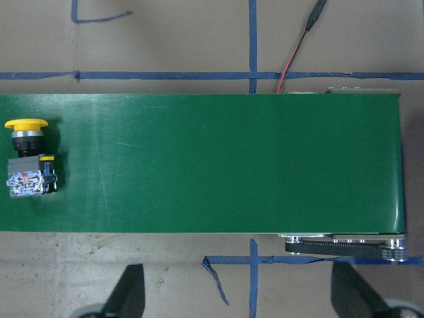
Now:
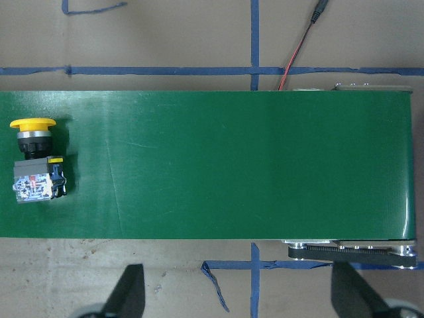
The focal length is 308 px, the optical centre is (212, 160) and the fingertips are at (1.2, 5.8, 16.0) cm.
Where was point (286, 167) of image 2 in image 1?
[280, 165]
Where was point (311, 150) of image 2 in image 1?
[304, 149]
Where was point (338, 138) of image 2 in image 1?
[330, 138]
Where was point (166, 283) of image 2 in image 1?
[168, 278]
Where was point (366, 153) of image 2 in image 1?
[357, 152]
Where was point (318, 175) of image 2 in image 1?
[311, 173]
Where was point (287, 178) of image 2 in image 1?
[282, 175]
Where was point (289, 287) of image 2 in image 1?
[287, 281]
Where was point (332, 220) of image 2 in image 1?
[326, 215]
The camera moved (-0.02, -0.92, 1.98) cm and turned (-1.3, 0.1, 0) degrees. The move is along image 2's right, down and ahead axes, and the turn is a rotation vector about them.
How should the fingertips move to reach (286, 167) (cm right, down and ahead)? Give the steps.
In image 1: (280, 165)
Lens distortion: small
With the camera's turn undone = (280, 165) rotated by (1.3, -0.1, 0) degrees = (279, 158)
Parallax in y = 158 - 167 = -9 px, too small to triangulate
Depth ≈ 31.1 cm
Right of the camera = (x - centre x) × depth / focal length = (286 - 212) × 31.1 / 308 = 7.5 cm
Down from the camera = (y - centre y) × depth / focal length = (167 - 160) × 31.1 / 308 = 0.7 cm
From the fingertips = (right, down, depth) - fingertips = (7.5, 0.7, 31.1) - (1.2, 5.8, 16.0) = (6.3, -5.1, 15.1) cm
Is that point where the fingertips would close? no
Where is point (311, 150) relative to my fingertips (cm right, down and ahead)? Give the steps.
In image 1: (304, 149)
Lens distortion: small
With the camera's turn undone = (304, 149) rotated by (1.3, -0.1, 0) degrees = (304, 142)
Parallax in y = 142 - 150 = -8 px, too small to triangulate
Depth ≈ 31.2 cm
Right of the camera = (x - centre x) × depth / focal length = (311 - 212) × 31.2 / 308 = 10.0 cm
Down from the camera = (y - centre y) × depth / focal length = (150 - 160) × 31.2 / 308 = -1.0 cm
From the fingertips = (right, down, depth) - fingertips = (10.0, -1.0, 31.2) - (1.2, 5.8, 16.0) = (8.8, -6.8, 15.2) cm
Is that point where the fingertips would close? no
